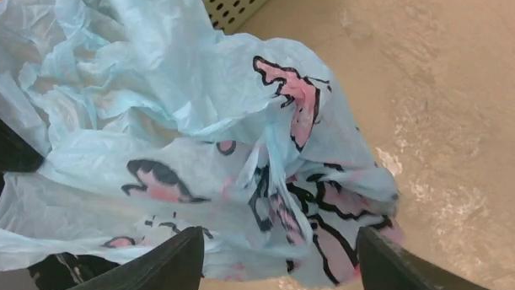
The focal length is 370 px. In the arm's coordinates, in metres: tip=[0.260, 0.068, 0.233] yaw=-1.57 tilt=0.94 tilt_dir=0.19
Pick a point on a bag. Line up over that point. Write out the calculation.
Bag: pixel (104, 67)
Going straight down, the gripper lands at: (338, 221)
Gap right in the image ~ -0.122 m
Gap up in the image ~ 0.097 m
Image right, in the arm's axes = (cos(yaw), sin(yaw)) = (cos(-1.57), sin(-1.57)) = (0.001, -1.000)
Image up, in the arm's axes = (-sin(yaw), cos(yaw)) = (1.000, 0.001)
Move = gap right * image right + gap up * image up = -0.122 * (0.001, -1.000) + 0.097 * (1.000, 0.001) = (0.097, 0.122) m
Goal = tip + move = (0.260, 0.068) + (0.097, 0.122) = (0.357, 0.190) m
Length of the move = sqrt(0.097**2 + 0.122**2) = 0.156 m
Lined up already (within 0.02 m)? 0.156 >= 0.02, so no
